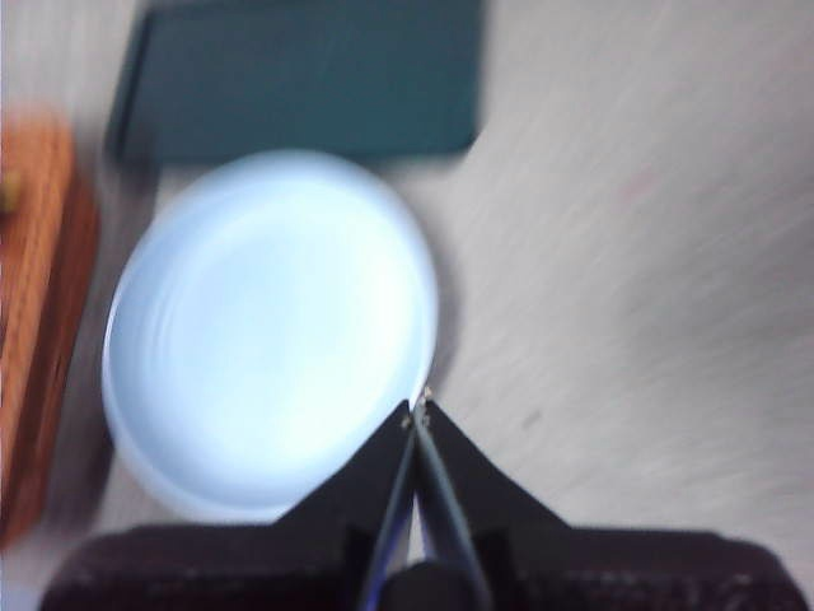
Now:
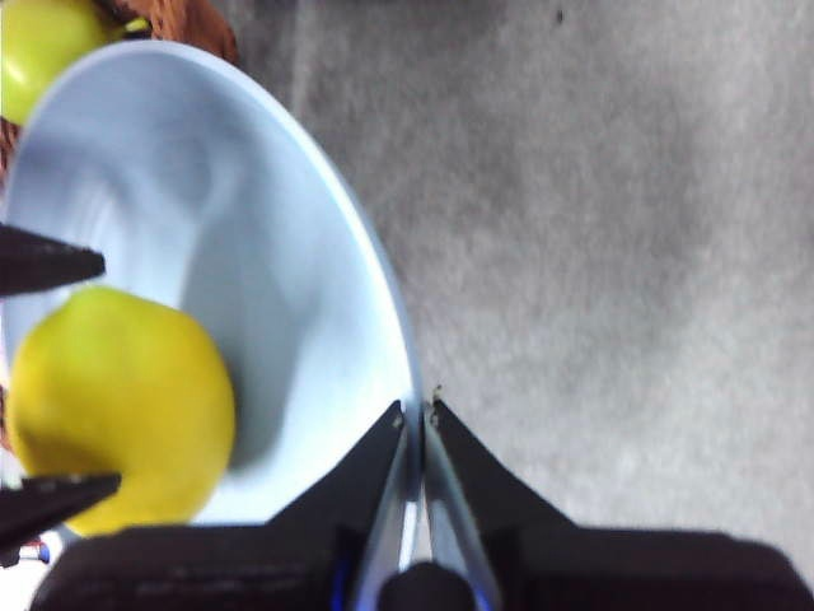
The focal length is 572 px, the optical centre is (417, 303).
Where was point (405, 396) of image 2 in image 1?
moved
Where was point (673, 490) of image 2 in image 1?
hidden
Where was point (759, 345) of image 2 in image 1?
[499, 383]
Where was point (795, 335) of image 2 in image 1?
[518, 373]
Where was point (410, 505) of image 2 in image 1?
moved
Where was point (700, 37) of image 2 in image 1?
[448, 196]
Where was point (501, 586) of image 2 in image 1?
on the gripper
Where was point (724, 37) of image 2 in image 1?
[461, 197]
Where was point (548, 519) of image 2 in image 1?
on the gripper
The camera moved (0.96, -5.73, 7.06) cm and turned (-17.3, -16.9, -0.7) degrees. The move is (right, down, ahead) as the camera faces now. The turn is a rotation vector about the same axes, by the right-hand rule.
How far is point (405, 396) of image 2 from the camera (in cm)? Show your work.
Same point in image 1: it moved, so can't triangulate
Depth by eye ≈ 12.2 cm
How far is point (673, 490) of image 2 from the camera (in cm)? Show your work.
Same point in image 1: hidden, so can't triangulate
Depth by eye ≈ 20.9 cm
